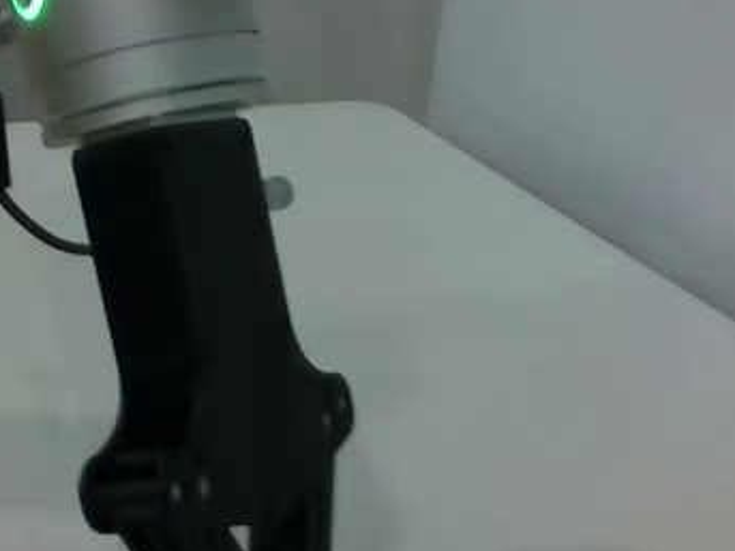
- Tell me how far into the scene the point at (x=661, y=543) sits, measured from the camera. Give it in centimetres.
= 46.4
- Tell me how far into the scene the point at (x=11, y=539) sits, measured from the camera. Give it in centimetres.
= 41.6
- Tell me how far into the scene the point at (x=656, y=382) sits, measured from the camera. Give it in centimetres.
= 57.7
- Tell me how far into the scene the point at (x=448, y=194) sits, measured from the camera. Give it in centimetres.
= 75.9
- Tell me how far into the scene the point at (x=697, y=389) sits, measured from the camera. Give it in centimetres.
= 57.5
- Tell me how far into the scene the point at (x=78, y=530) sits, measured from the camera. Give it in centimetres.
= 42.5
